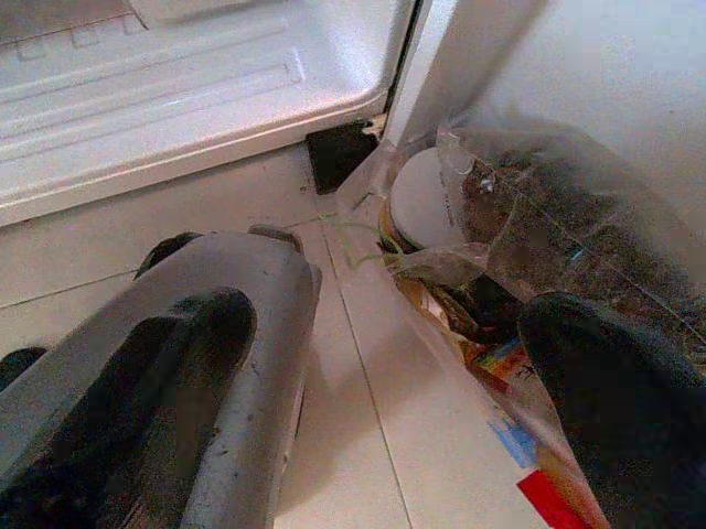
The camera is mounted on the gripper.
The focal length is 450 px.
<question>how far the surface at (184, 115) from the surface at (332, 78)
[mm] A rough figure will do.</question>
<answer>142 millimetres.</answer>
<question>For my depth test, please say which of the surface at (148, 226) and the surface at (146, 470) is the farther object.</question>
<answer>The surface at (148, 226).</answer>
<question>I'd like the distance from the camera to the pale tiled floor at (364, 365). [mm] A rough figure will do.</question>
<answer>509 millimetres.</answer>
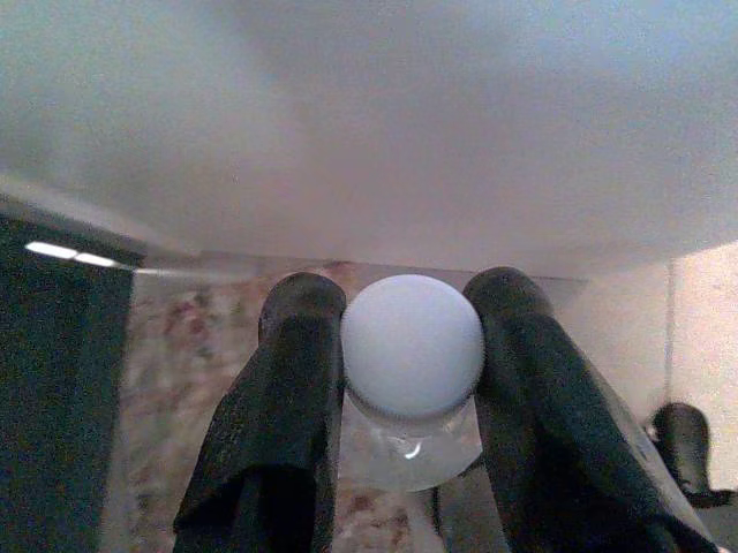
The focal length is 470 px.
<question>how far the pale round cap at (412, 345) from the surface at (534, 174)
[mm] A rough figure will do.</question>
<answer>170 millimetres.</answer>
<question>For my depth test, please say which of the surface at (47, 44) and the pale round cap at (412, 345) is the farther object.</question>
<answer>The surface at (47, 44).</answer>
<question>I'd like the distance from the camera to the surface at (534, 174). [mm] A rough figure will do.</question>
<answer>224 millimetres.</answer>
